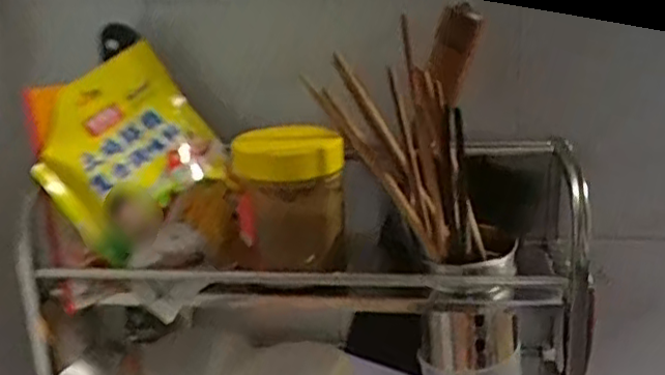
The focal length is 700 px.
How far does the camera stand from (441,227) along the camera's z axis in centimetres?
48.0

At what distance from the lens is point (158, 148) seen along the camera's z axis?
0.530 m

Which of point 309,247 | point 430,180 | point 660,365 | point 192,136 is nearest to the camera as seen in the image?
point 430,180

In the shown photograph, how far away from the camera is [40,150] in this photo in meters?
0.504

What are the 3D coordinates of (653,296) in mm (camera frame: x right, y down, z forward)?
(294, 100, 644)

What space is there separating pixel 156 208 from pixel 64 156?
0.075 meters

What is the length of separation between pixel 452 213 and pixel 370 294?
85mm

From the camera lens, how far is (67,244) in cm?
52.5

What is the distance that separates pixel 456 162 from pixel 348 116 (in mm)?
125

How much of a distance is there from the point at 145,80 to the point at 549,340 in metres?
0.399

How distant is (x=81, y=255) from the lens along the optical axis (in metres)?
0.524

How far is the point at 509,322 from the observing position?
49.8cm

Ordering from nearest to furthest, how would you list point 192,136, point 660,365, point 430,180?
point 430,180 → point 192,136 → point 660,365

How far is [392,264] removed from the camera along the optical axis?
52.4cm

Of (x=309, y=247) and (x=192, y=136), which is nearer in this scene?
(x=309, y=247)

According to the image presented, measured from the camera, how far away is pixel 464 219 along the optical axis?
1.525 ft

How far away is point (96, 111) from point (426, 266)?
27.2cm

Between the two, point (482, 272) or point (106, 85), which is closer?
point (482, 272)

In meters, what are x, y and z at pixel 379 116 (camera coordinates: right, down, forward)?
(0.033, -0.049, 0.489)

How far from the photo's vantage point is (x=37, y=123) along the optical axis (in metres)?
0.500

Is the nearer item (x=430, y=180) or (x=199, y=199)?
(x=430, y=180)

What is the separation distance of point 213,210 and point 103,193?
0.080 metres

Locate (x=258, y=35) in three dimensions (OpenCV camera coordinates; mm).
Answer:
(-64, -132, 608)
